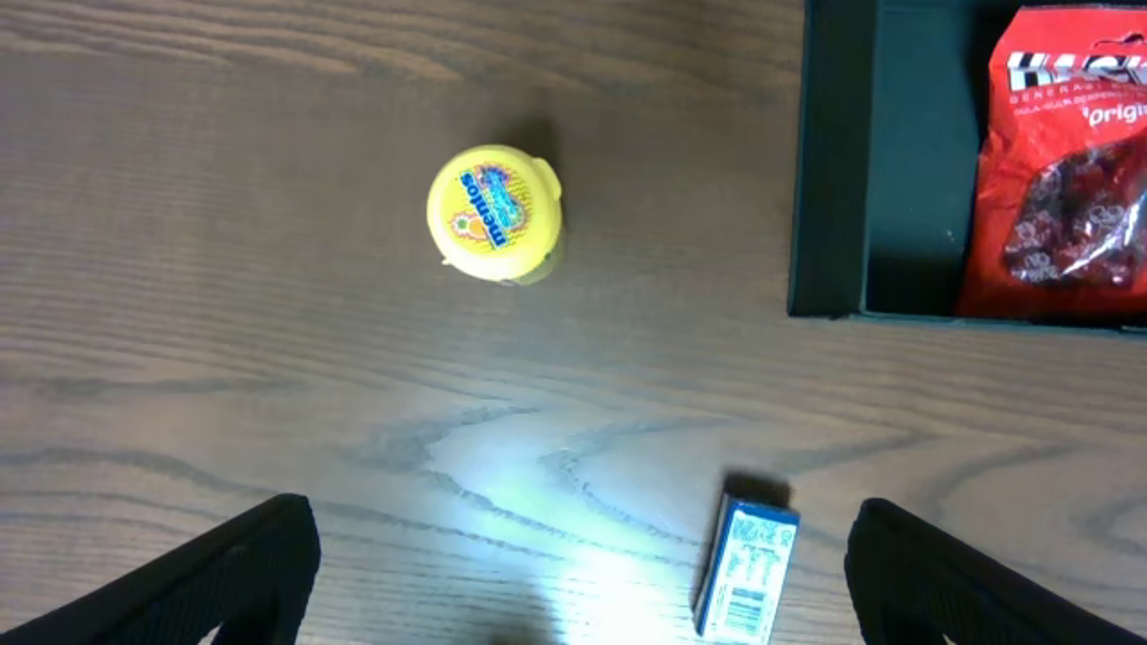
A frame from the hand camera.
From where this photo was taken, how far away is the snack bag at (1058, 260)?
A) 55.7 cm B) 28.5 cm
B) 28.5 cm
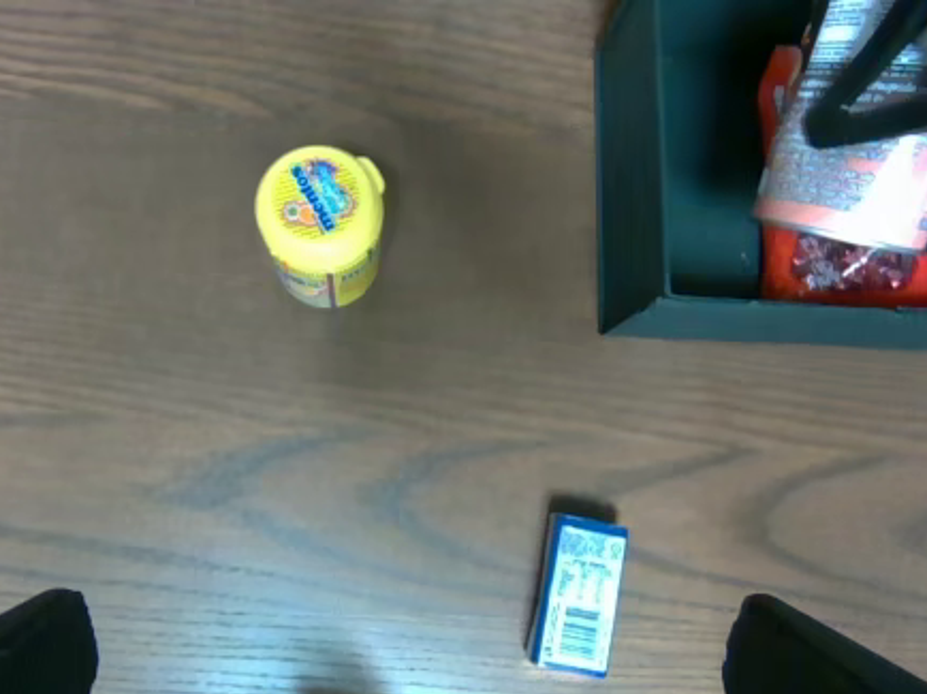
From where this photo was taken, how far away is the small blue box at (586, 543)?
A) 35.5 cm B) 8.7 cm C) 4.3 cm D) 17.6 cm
A) 35.5 cm
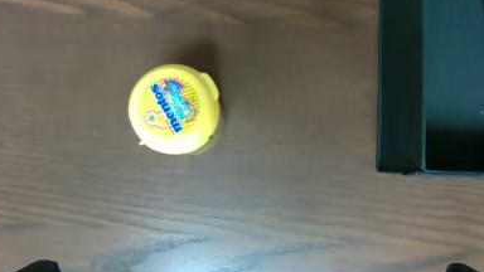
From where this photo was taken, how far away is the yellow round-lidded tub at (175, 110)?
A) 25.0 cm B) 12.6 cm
A) 25.0 cm
